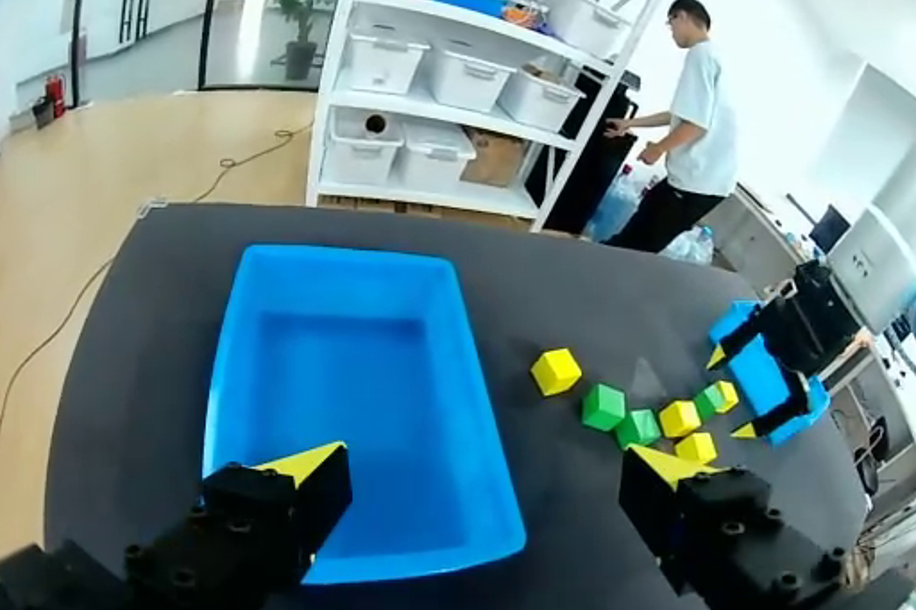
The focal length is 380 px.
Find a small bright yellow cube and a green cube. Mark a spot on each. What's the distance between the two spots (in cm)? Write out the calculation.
Small bright yellow cube: pixel (695, 448), depth ≈ 32.6 cm
Green cube: pixel (603, 406), depth ≈ 32.0 cm
Gap in the image plane ≈ 12.2 cm
Depth gap = 32.6 − 32.0 = 0.6 cm
Total distance = √(gap in the image plane² + depth gap²) = √(12.2² + 0.6²) = 12.2 cm
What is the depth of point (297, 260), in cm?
26.0
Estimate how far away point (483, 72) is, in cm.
121.2
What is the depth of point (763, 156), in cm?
236.4
